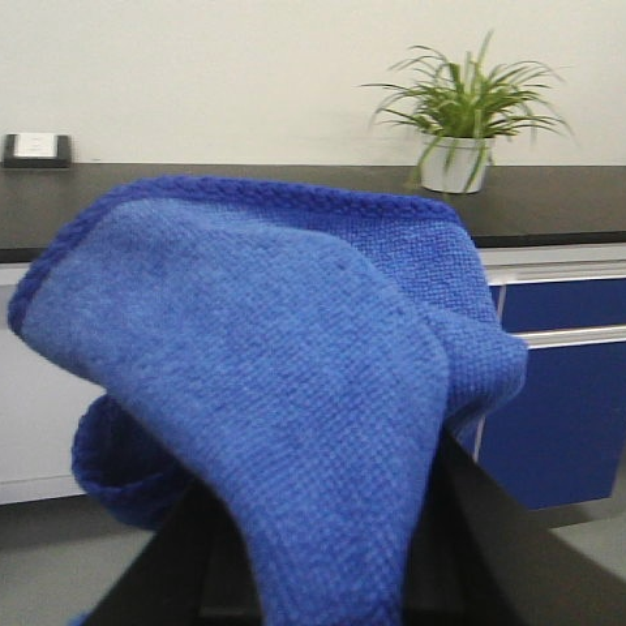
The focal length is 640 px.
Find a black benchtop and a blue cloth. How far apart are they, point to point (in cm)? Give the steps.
Black benchtop: at (591, 202), depth ≈ 152.8 cm
Blue cloth: at (264, 390), depth ≈ 9.2 cm
Offset in the image plane ≈ 66.5 cm
Depth offset = 152.8 - 9.2 = 143.6 cm
Distance = sqrt(offset in the image plane^2 + depth offset^2) = sqrt(66.5^2 + 143.6^2) = 158.3 cm
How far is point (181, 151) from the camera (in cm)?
172.2
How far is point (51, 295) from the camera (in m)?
0.111
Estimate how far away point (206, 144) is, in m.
1.732
